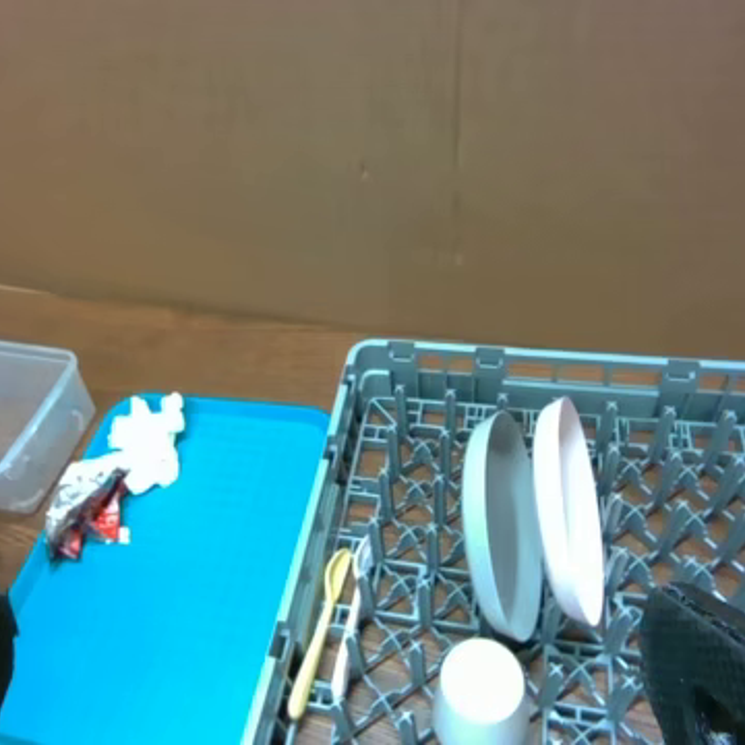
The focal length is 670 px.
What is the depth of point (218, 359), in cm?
90.9
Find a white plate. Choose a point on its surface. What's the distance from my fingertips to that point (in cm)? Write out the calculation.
Where the fingertips would meet: pixel (323, 615), depth ≈ 9.5 cm
White plate: pixel (512, 547), depth ≈ 56.9 cm
Forward = object depth − fingertip depth = 56.9 − 9.5 = 47.4 cm
Right of the fingertips ≈ 15.9 cm
Down from the fingertips ≈ 11.7 cm
Straight-line distance = √(forward² + right² + down²) = √(47.4² + 15.9² + 11.7²) = 51.3 cm
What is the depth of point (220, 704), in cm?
59.8
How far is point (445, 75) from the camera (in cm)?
62.6
